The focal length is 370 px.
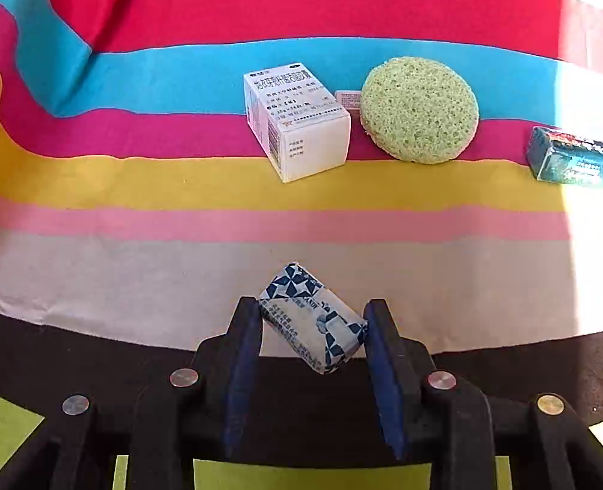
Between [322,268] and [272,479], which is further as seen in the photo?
[322,268]

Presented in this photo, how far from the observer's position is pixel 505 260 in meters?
0.16

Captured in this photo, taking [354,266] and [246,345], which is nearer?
[246,345]

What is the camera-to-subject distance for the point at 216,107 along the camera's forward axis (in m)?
0.26

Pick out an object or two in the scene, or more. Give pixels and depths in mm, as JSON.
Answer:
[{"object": "striped cloth", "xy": [76, 171], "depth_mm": 228}, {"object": "teal box", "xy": [574, 157], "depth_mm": 181}, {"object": "round green sponge", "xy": [419, 109], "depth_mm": 214}, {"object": "small blue-and-white patterned packet", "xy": [312, 318], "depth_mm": 114}, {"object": "white medicine box", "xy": [296, 123], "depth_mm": 184}]

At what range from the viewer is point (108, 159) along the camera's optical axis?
0.767ft

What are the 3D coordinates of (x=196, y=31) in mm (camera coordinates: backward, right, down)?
(-260, -88, -173)

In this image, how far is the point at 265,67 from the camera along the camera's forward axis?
256 millimetres

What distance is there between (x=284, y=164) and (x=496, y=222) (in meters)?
0.12

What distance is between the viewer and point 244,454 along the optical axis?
0.12 m

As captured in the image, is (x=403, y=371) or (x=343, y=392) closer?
(x=403, y=371)

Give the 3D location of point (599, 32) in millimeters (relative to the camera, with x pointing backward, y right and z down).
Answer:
(-215, 273, -186)

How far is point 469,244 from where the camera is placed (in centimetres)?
17.2

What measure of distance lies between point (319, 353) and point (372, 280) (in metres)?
0.06

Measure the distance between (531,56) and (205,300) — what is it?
0.30 meters

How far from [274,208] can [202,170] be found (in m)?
0.06

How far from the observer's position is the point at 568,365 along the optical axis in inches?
4.88

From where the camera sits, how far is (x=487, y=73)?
0.23m
